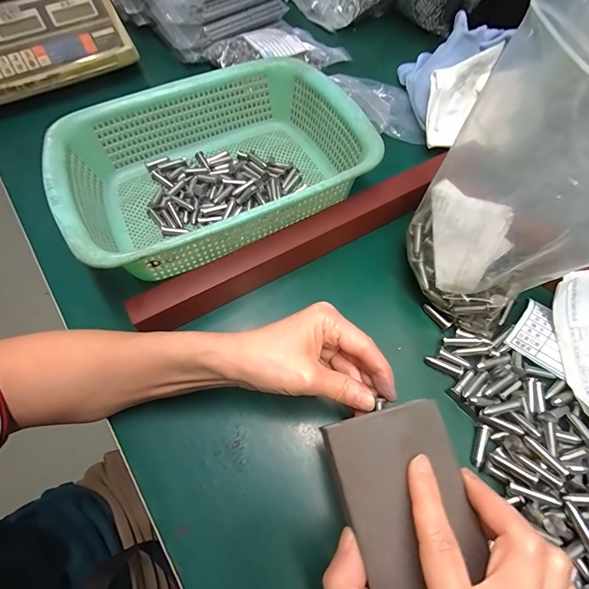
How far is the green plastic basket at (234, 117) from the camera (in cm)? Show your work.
Opposite edges: (53, 218), (365, 115)
True span ≈ 34.7 cm
Span in pixels = √((365 − 53)² + (218 − 115)²) = 329 px
Focal length ≈ 330 px
Depth = focal length × true span ÷ span in pixels = 330 × 34.7 ÷ 329 = 34.8 cm
